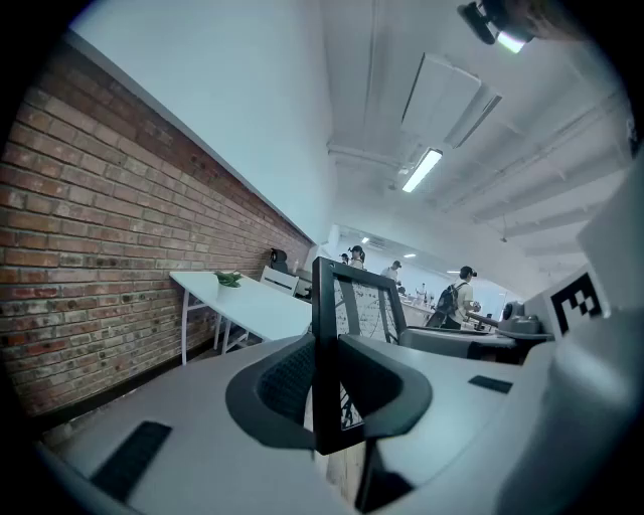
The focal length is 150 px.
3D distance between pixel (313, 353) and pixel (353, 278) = 2.9 in
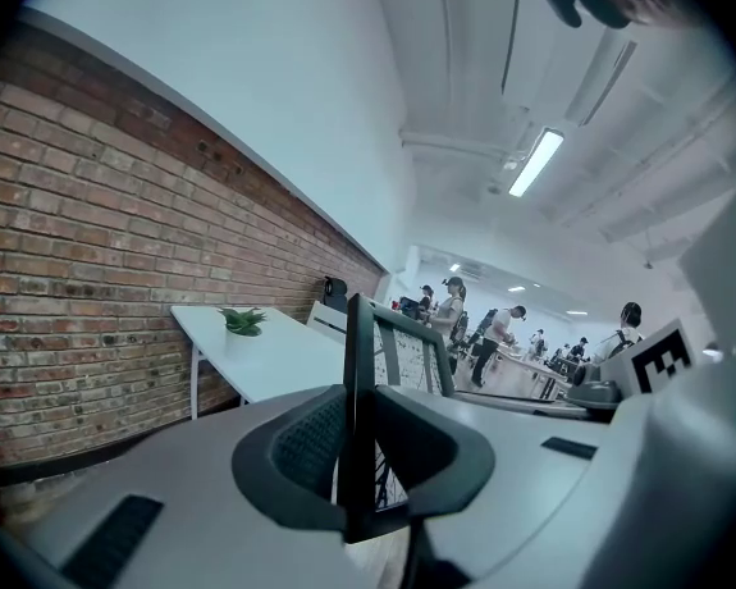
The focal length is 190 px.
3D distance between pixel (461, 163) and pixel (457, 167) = 4.3 in
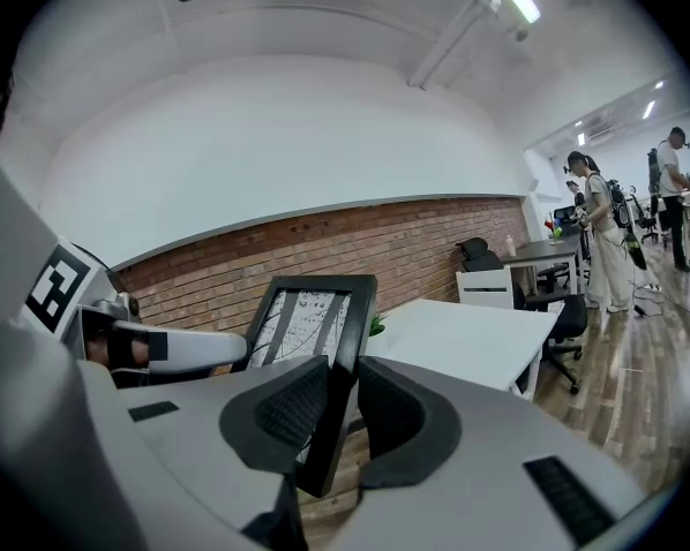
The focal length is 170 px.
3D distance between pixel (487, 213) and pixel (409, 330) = 68.8 in
